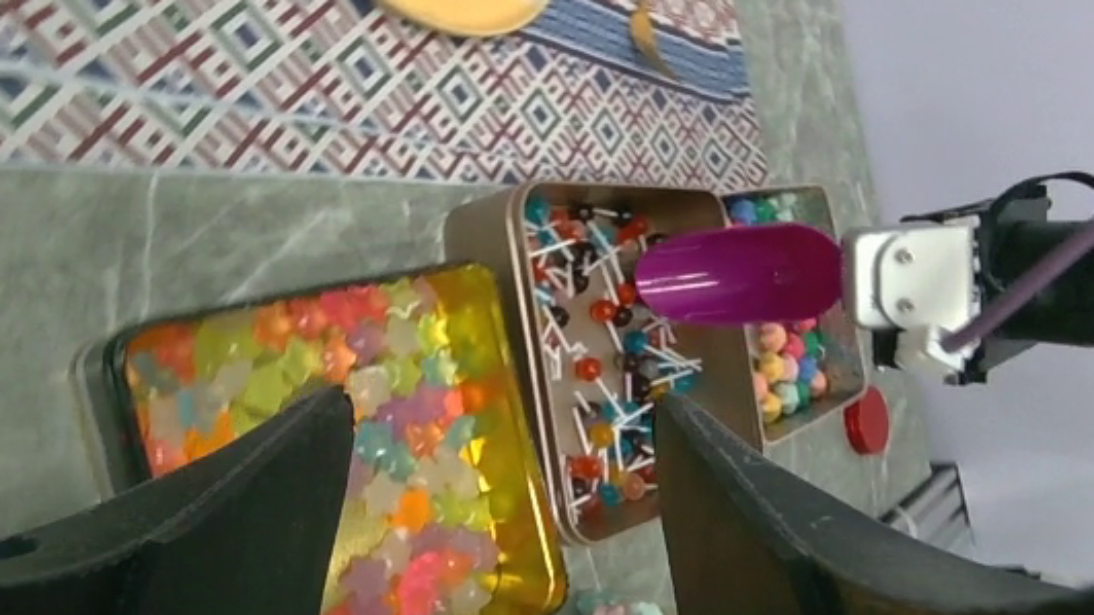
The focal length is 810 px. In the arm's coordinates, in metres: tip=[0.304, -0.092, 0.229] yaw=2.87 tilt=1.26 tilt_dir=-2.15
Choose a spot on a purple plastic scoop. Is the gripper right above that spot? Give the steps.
Purple plastic scoop: pixel (772, 272)
Spot straight below the gripper: (130, 461)
Error right in the image ≈ 0.296 m
Error up in the image ≈ 0.118 m
Image right, in the arm's axes = (cos(yaw), sin(yaw)) = (cos(2.87), sin(2.87)) = (-0.963, 0.268)
Image up, in the arm's axes = (-sin(yaw), cos(yaw)) = (-0.268, -0.963)
Move = error right × image right + error up × image up = 0.296 × (-0.963, 0.268) + 0.118 × (-0.268, -0.963) = (-0.317, -0.034) m
New position = tip + move = (0.304, -0.092) + (-0.317, -0.034) = (-0.013, -0.126) m
Distance to move = √((-0.317)² + (-0.034)²) = 0.319 m
Lined up (within 0.02 m)? 0.319 ≥ 0.02, so no
